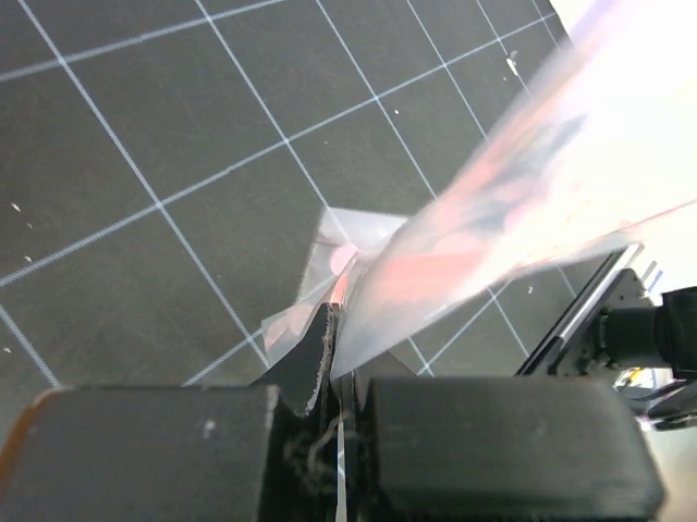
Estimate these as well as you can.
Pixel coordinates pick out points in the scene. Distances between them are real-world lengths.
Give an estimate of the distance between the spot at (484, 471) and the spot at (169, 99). 326 millimeters
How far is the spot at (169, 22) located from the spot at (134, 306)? 206 millimeters
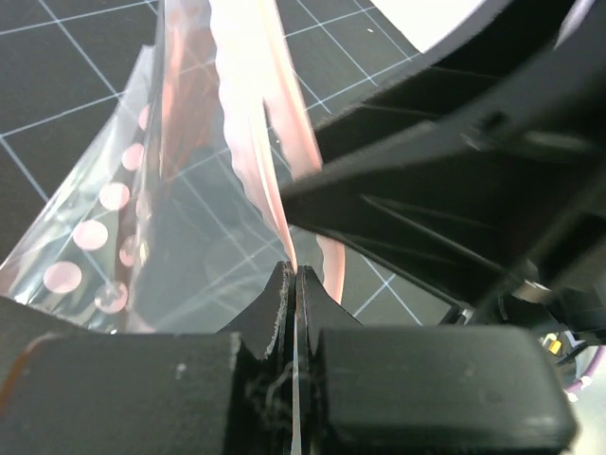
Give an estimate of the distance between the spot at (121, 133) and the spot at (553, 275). 372 millimeters
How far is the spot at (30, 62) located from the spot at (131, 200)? 166 millimeters
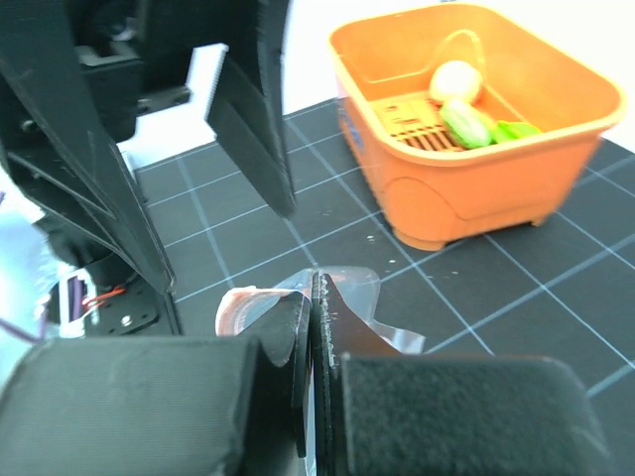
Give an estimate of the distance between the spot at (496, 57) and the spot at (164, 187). 577 millimeters
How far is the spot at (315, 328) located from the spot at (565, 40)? 769 millimeters
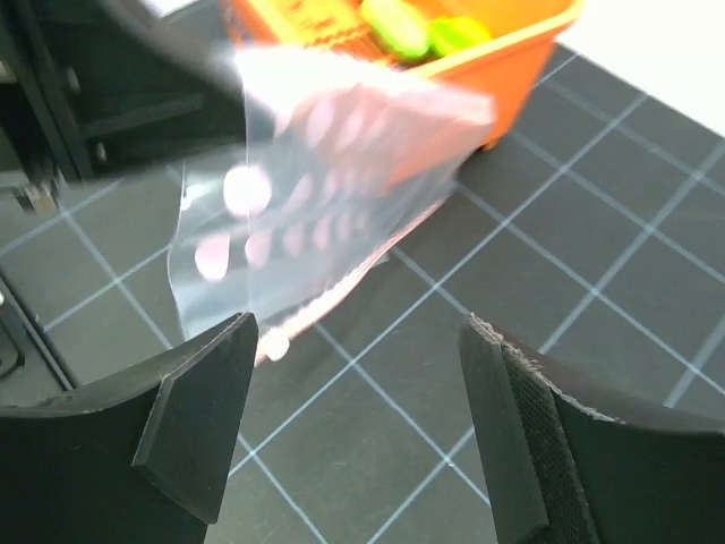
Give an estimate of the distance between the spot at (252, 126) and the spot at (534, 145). 414 millimeters
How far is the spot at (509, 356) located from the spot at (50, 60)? 160 millimeters
